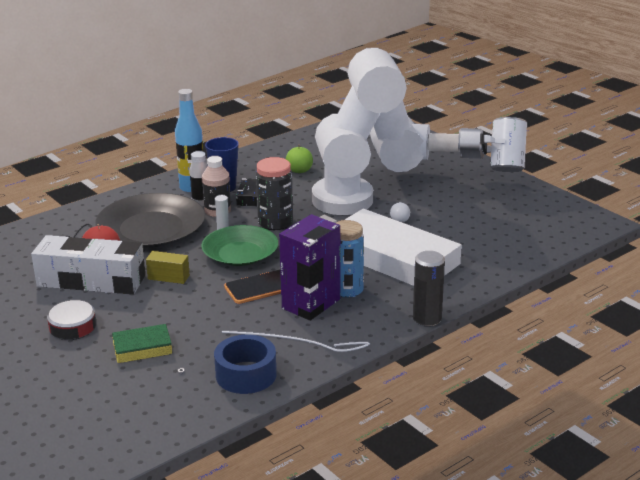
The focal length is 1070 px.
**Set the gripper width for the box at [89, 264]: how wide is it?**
0.10 m wide.

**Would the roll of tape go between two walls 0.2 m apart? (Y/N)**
Y

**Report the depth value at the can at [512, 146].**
2.31 m or so.

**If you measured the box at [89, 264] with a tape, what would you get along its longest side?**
0.21 m.

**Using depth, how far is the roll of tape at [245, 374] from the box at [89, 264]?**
About 0.45 m apart.

